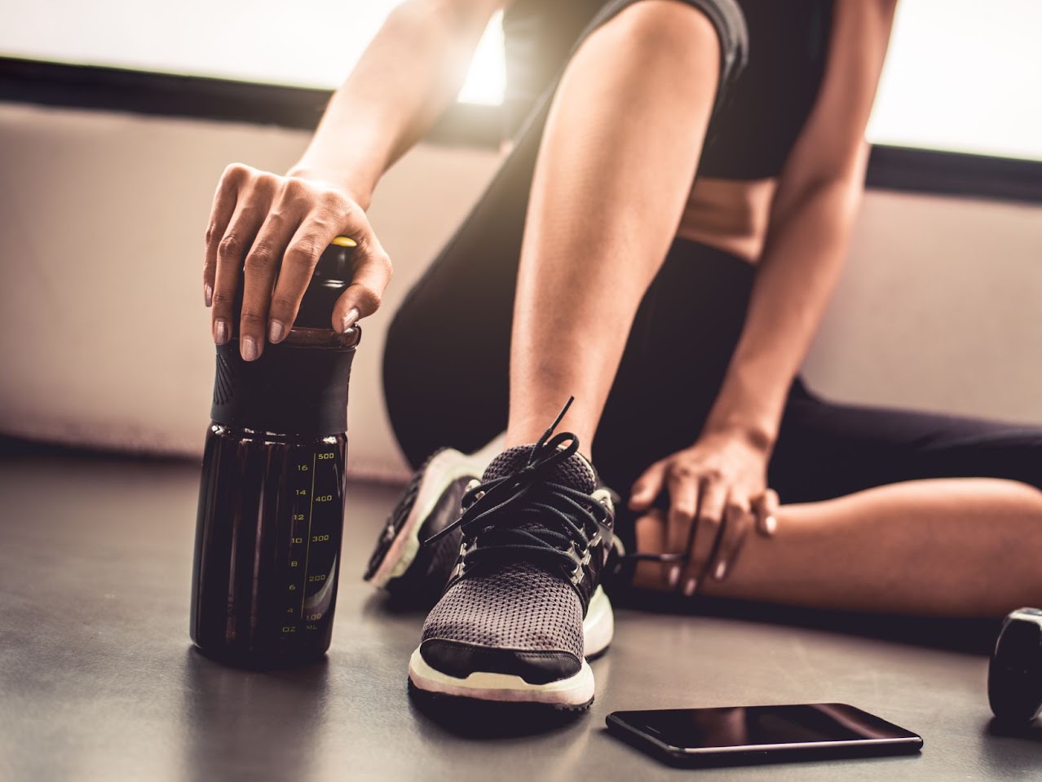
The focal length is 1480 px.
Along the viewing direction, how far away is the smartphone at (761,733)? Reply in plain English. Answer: Measured from the camera, the smartphone at (761,733) is 71.9 cm away.
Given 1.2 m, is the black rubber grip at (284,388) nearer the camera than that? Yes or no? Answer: Yes
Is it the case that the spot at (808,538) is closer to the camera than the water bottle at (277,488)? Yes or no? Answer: No
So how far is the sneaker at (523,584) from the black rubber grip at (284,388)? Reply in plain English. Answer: distance from the sneaker at (523,584) to the black rubber grip at (284,388) is roughly 15.7 cm
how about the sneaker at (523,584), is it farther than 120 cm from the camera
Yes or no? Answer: No
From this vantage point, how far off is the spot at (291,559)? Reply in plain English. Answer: The spot at (291,559) lies at roughly 72.9 cm from the camera.
